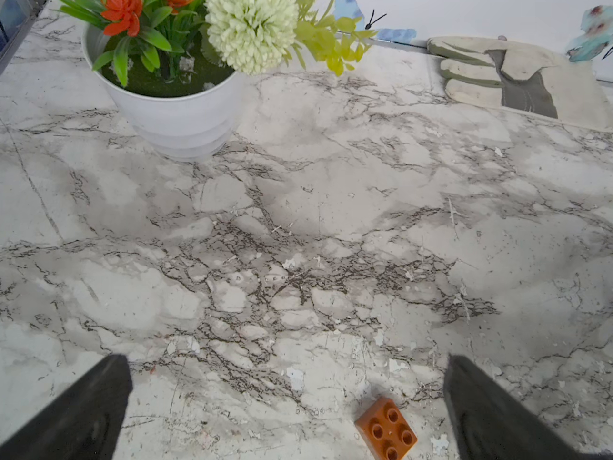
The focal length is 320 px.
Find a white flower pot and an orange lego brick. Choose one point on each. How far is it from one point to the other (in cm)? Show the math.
White flower pot: pixel (186, 126), depth: about 26.2 cm
Orange lego brick: pixel (389, 438), depth: about 23.9 cm
Difference across the image: about 27.2 cm
Depth difference = 26.2 - 23.9 = 2.3 cm
Straight-line distance = sqrt(difference across the image^2 + depth difference^2) = sqrt(27.2^2 + 2.3^2) = 27.3 cm
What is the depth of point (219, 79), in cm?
27.4
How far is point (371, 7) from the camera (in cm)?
44.3
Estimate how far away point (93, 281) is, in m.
0.279
